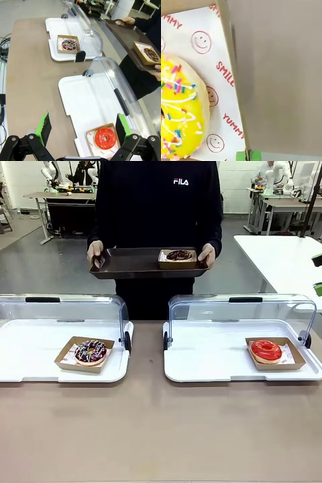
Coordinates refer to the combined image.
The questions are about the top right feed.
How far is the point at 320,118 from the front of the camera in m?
0.376

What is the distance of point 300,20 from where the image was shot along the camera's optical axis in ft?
1.197

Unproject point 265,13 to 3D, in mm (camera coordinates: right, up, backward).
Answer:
(45, 125, -385)

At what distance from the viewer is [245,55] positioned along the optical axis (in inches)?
16.11

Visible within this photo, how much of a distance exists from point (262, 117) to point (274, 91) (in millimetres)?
58

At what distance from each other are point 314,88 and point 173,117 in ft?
0.935

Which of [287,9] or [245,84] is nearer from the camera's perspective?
[287,9]

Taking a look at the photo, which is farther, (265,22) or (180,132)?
(265,22)

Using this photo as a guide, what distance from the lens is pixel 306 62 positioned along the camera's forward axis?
372mm

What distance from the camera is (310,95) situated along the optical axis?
37.7cm

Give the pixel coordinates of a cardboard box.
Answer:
(226, 61)

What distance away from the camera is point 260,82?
0.406m

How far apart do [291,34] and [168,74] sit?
27.6 cm

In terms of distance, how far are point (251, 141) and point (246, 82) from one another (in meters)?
0.121

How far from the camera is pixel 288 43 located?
0.379m

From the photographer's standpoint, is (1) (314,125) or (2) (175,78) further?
(1) (314,125)

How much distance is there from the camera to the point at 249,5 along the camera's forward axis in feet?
1.286

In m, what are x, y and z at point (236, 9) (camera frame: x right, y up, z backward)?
(-0.009, 0.137, -0.402)
